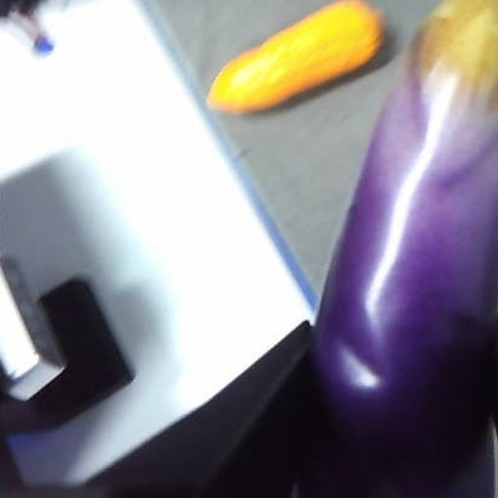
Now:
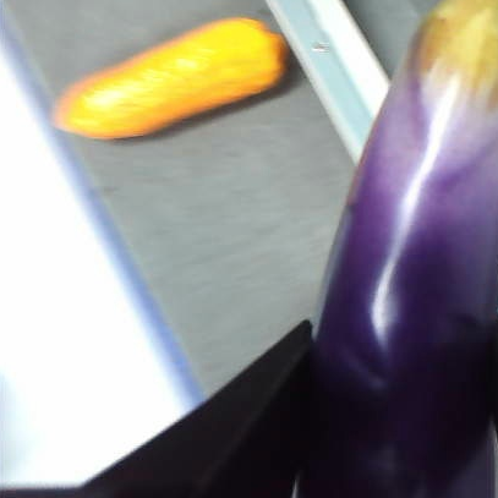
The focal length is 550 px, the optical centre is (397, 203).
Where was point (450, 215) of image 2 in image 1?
moved
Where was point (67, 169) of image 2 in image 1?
[214, 140]
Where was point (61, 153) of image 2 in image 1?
[209, 128]
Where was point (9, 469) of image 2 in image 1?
[175, 379]
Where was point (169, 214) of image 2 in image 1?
[293, 170]
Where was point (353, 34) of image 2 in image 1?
hidden
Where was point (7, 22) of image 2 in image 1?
[163, 32]
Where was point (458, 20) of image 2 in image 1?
moved
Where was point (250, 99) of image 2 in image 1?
[353, 73]
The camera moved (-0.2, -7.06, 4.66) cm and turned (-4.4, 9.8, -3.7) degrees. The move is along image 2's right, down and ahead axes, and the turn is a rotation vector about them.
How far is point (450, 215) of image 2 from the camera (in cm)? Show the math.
In image 1: it moved, so can't triangulate
Estimated depth ~ 9.2 cm
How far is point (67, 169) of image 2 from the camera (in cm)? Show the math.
In image 1: (214, 140)
Lens distortion: small
Without the rotation = (214, 140) rotated by (4.4, -9.8, 3.7) degrees = (105, 74)
Shift in y = 74 - 169 = -95 px
Pixels from centre = 74 - 203 = -129 px
Depth = (focal length * move down - pixels from centre * move ahead) / shift = (550 * (-7.06) - (-129) * 4.66) / (-95) = (-3883 - (-601.14)) / (-95) = -3281.86 / (-95) = 34.5 cm
